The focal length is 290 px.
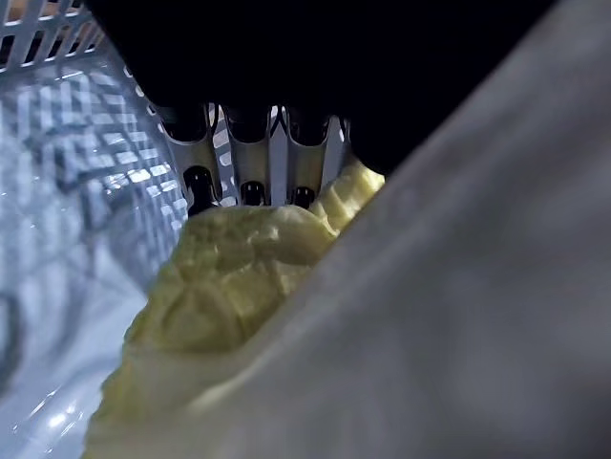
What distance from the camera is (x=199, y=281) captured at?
65 millimetres

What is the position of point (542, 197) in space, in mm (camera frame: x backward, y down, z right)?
(-47, -7, 38)

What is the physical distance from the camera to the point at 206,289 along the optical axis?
65 mm

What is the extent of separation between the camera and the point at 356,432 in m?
0.048

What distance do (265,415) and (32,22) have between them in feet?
0.892

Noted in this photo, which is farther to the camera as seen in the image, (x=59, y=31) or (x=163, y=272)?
(x=59, y=31)

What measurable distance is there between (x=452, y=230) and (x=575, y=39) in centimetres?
3.4

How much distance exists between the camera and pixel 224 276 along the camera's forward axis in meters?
0.067

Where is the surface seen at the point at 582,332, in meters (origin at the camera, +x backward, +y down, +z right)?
(-0.042, 0.014, 0.039)

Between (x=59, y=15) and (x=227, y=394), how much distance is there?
0.266m

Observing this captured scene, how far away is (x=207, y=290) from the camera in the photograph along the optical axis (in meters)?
0.065

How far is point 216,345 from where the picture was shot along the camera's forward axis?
6.2cm

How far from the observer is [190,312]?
0.063m

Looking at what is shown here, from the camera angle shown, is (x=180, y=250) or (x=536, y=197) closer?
(x=536, y=197)

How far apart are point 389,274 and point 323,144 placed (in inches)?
3.28

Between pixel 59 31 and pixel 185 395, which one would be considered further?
pixel 59 31

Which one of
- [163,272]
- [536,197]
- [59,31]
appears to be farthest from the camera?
[59,31]

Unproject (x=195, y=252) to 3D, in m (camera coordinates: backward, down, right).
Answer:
(-0.069, 0.003, -0.028)

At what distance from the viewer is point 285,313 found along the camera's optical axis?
0.206 ft

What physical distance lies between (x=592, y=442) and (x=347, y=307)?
0.169 ft

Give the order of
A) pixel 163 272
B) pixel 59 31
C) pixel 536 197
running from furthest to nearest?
1. pixel 59 31
2. pixel 163 272
3. pixel 536 197

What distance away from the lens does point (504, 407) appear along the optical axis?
0.043m

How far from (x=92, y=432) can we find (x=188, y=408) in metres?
0.022
